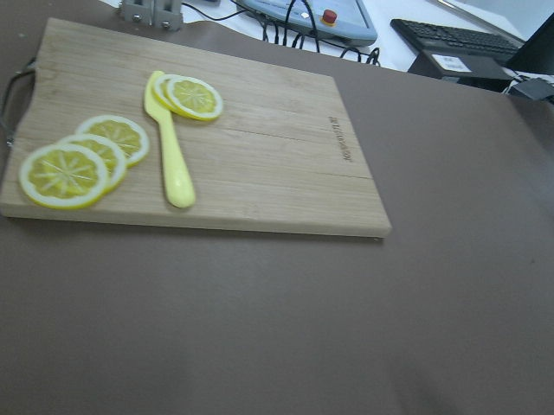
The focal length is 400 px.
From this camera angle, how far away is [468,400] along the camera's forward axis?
32.8 centimetres

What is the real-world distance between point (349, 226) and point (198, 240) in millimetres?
141

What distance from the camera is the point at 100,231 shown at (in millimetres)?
308

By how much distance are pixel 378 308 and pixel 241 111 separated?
238 mm

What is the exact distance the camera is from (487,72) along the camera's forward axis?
0.86 meters

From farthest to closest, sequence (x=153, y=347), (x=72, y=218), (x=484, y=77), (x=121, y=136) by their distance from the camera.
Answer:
(x=484, y=77), (x=121, y=136), (x=72, y=218), (x=153, y=347)

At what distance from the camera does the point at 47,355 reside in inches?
9.75

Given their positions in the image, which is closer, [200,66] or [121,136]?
[121,136]

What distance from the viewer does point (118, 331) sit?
0.885ft

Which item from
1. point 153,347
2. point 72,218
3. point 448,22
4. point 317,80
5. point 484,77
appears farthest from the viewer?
point 448,22

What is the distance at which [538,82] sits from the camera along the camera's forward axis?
3.194ft

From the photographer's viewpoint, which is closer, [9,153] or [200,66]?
[9,153]

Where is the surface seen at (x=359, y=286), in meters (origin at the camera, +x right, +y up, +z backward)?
(0.073, -0.069, -0.359)

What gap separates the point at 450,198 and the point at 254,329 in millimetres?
307

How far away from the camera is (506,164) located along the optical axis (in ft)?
1.89

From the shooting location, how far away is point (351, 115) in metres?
0.52

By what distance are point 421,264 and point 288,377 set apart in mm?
187

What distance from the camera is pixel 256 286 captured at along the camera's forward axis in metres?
0.33

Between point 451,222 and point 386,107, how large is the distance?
192mm

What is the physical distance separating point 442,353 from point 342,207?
15.6 centimetres

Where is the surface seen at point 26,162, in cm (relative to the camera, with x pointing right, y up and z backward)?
(-18.4, 3.5, -29.5)

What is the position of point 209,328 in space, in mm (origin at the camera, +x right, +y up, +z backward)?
(-49, -86, -291)

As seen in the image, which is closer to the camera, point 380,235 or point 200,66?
point 380,235
